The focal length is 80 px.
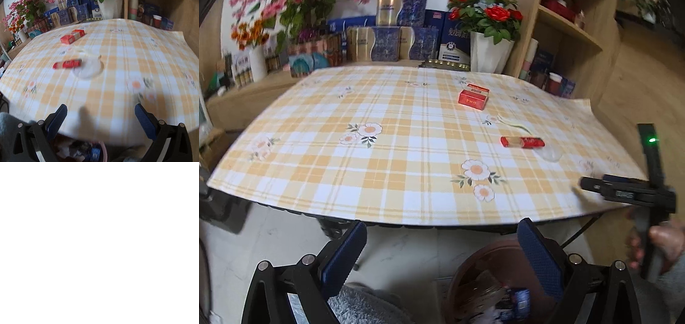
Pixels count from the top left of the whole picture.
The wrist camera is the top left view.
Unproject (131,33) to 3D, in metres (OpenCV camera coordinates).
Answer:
(0.139, -0.209, 0.307)

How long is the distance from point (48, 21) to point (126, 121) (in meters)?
1.02

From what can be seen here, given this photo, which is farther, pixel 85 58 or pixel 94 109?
pixel 85 58

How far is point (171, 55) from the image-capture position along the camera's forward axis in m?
0.21

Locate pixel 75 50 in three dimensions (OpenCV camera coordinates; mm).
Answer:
(-78, -98, 251)

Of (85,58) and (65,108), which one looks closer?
(65,108)

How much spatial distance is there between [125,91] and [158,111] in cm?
7.7

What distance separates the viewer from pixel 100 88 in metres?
0.16

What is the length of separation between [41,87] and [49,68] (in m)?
0.07

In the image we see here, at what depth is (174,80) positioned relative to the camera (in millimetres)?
152

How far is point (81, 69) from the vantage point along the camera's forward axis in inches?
7.69

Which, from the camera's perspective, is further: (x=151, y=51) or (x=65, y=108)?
(x=151, y=51)

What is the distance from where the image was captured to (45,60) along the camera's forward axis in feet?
0.80

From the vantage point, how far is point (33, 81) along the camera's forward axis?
0.19 meters

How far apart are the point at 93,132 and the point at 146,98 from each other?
110 mm

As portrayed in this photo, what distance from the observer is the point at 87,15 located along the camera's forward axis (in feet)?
1.95

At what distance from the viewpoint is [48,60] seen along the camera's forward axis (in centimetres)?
23.8
